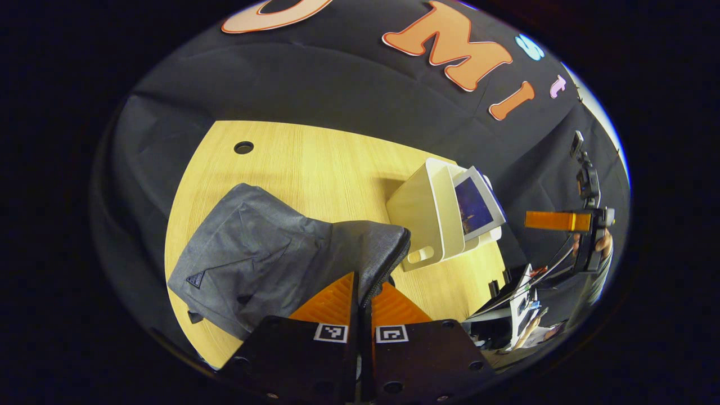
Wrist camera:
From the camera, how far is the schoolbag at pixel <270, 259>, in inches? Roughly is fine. 12
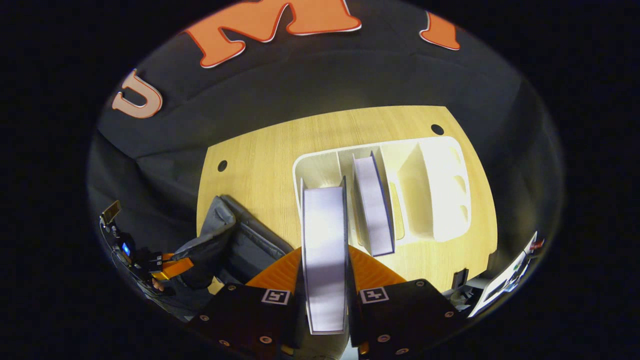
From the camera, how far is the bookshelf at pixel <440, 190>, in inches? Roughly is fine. 10
